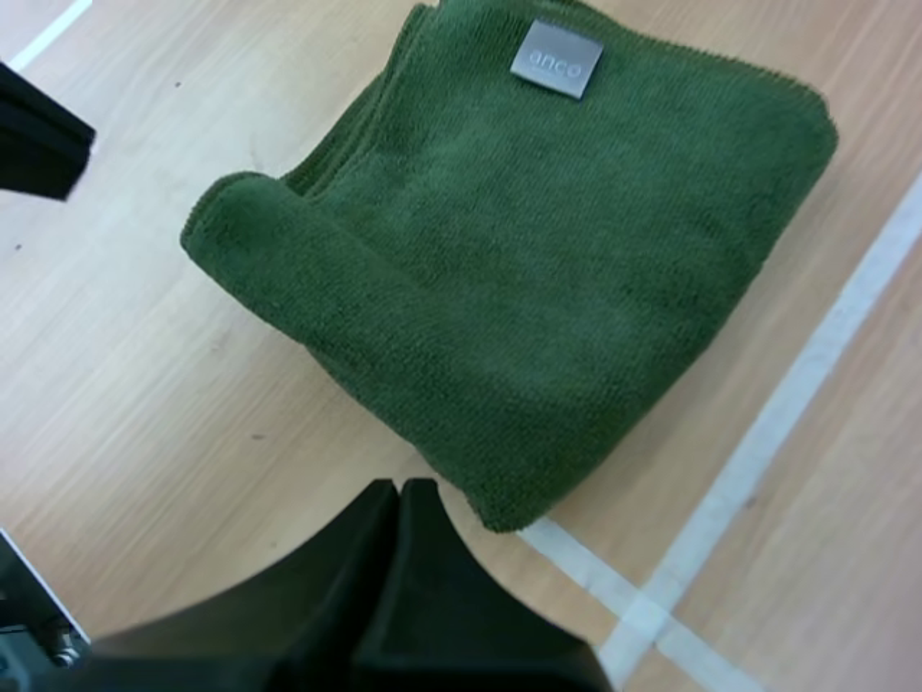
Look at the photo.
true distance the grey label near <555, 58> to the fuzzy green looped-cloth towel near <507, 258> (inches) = 3.5
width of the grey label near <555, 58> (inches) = 1.2
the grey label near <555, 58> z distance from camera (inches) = 8.9
